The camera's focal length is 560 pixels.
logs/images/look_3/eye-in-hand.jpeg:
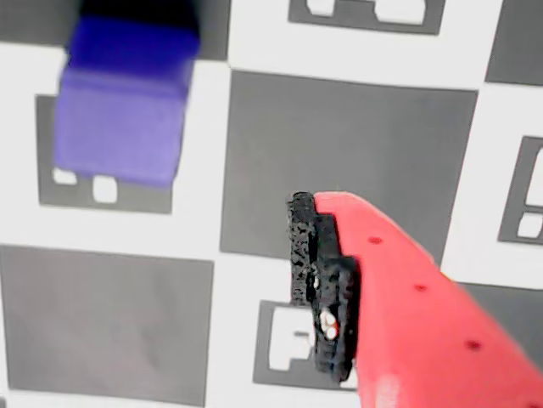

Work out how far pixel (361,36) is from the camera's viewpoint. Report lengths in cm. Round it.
24 centimetres
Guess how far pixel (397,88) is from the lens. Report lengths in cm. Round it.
25 centimetres
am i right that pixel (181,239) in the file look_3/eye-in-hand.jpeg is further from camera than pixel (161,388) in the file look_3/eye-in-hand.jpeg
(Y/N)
N
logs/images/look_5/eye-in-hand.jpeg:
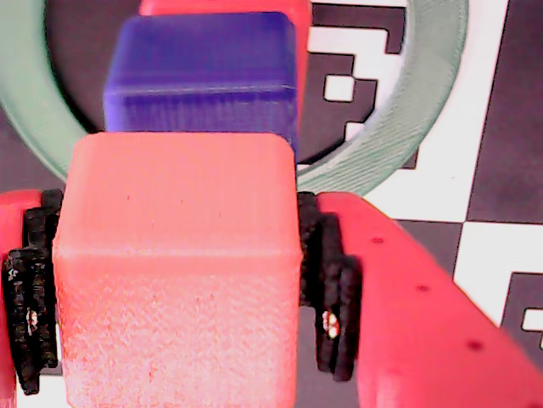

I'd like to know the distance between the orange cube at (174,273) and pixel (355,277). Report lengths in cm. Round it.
3 centimetres
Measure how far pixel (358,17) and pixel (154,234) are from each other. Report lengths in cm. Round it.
14 centimetres
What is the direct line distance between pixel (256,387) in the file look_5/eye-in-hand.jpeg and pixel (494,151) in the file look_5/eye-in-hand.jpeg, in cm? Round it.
15 centimetres
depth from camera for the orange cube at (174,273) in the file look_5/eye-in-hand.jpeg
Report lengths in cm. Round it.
10 centimetres
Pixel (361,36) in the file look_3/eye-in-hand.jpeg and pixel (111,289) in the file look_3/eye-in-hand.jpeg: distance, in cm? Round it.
19 centimetres
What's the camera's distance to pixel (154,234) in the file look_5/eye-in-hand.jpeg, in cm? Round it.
10 centimetres
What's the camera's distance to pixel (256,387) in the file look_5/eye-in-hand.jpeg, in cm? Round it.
11 centimetres
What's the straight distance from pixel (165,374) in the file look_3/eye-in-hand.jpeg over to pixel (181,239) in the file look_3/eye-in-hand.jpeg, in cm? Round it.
10 centimetres
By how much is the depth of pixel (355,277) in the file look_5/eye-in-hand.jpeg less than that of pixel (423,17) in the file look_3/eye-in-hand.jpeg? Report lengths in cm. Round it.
13 centimetres
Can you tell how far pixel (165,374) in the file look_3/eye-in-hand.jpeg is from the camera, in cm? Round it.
33 centimetres
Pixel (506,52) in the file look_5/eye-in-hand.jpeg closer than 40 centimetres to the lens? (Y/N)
Y
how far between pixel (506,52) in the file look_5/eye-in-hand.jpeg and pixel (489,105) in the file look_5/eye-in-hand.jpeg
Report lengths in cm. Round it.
2 centimetres
